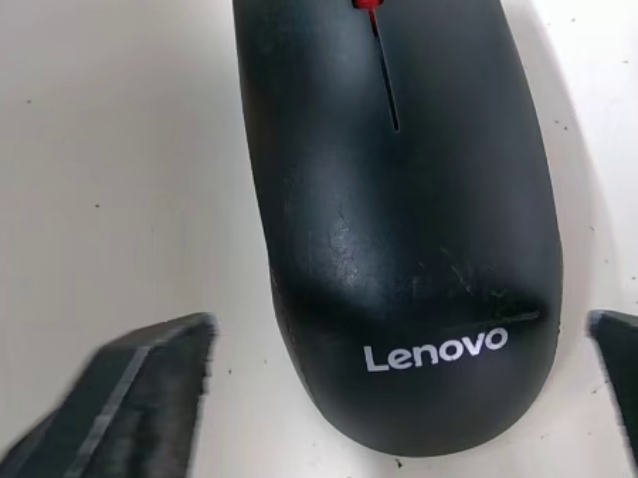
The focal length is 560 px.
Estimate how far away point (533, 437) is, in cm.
11.9
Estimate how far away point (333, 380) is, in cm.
10.4
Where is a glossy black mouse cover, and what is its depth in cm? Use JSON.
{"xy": [400, 163], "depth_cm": 10.4}
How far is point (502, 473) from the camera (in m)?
0.118
